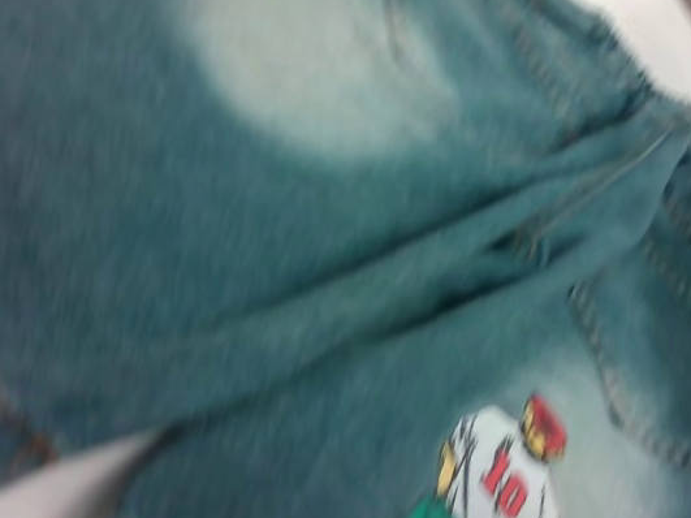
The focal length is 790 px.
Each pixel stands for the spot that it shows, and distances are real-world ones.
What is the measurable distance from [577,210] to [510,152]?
44 millimetres

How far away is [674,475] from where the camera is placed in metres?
0.36

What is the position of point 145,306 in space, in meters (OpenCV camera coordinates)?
(-0.054, 0.013, 0.214)

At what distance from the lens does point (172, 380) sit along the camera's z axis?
0.655 feet

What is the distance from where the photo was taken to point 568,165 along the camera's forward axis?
41.1 centimetres

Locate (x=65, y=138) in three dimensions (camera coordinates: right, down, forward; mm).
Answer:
(-78, -33, 222)

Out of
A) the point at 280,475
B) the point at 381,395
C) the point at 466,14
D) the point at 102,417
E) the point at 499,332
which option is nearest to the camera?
the point at 102,417

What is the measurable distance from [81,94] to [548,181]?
215 millimetres

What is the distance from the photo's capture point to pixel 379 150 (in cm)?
32.0

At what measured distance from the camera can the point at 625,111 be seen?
50.9cm

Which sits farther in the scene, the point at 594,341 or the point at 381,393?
the point at 594,341

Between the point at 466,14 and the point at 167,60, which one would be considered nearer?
the point at 167,60

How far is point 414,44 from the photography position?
0.38m

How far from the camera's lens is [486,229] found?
1.003 feet

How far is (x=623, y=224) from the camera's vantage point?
15.70 inches

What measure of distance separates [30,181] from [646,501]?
274 mm

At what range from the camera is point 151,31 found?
26.5 cm

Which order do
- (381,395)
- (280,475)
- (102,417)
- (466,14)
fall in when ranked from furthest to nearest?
1. (466,14)
2. (381,395)
3. (280,475)
4. (102,417)

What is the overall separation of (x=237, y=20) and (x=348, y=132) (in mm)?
59

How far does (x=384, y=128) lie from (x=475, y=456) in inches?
5.41

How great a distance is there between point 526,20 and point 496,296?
0.799 feet

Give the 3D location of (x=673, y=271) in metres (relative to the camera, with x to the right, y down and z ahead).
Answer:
(0.191, 0.007, 0.467)
